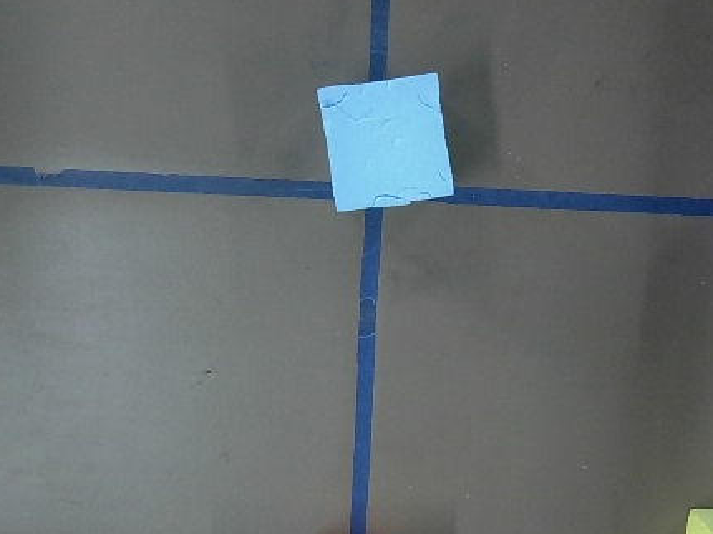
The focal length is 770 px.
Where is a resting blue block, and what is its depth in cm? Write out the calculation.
Position in the image: (385, 138)
Edge pixels: (377, 81), (394, 204)
Apparent size = √((394 - 377)² + (204 - 81)²) = 124 px
Physical size ≈ 5.9 cm
Depth = focal length · physical size / apparent size = 770 · 5.9 / 124 = 36.6 cm
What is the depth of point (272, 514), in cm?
47.0
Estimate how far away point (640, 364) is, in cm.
46.3
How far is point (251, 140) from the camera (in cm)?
43.1
